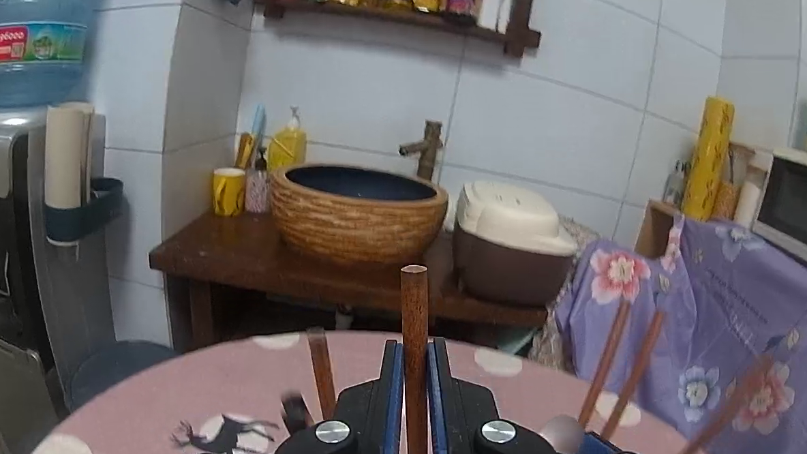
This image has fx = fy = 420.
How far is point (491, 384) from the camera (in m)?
0.523
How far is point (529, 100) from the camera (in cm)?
108.6
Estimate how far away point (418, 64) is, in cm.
104.2
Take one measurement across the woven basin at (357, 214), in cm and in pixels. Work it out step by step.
Real size ≈ 34.8 cm
Opposite edges: (269, 210), (442, 223)
Size in the image = sqrt((442 - 269)^2 + (223 - 210)^2) = 173 px
